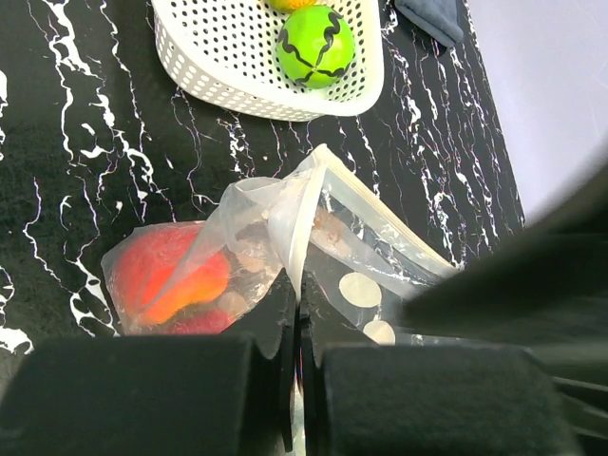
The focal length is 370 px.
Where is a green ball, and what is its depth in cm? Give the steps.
Pixel: (315, 46)
Opposite edges: (281, 28), (350, 63)
Size in pixels = √((350 − 281)² + (63 − 28)²) = 77 px
Real size ≈ 8.0 cm
Depth = focal length × real size ÷ size in pixels = 370 × 8.0 ÷ 77 = 38.4 cm
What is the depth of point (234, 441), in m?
0.03
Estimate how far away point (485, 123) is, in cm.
68.5
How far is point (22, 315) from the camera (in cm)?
26.2
